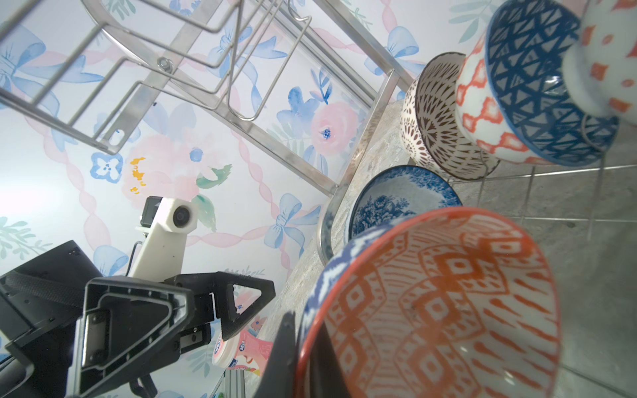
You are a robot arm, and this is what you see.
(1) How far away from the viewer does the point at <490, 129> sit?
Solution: Depth: 14.9 centimetres.
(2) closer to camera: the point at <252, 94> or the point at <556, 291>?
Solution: The point at <556, 291> is nearer.
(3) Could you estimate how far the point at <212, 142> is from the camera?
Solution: Its depth is about 51.7 centimetres.
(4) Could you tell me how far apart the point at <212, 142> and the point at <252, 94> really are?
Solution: That's roughly 14.5 centimetres.
